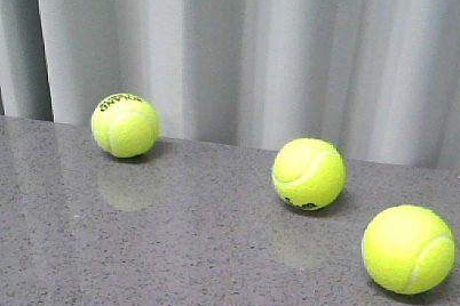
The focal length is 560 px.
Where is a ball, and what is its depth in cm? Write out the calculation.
Position in the image: (409, 250)
Edge pixels: (362, 250), (454, 250)
Apparent span = 454 - 362 = 92 px
Actual span ≈ 6.5 cm
Depth = focal length * actual span / apparent span = 560 * 6.5 / 92 = 39.6 cm
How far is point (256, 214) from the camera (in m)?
0.520
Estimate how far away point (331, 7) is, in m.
0.583
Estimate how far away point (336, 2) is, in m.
0.584
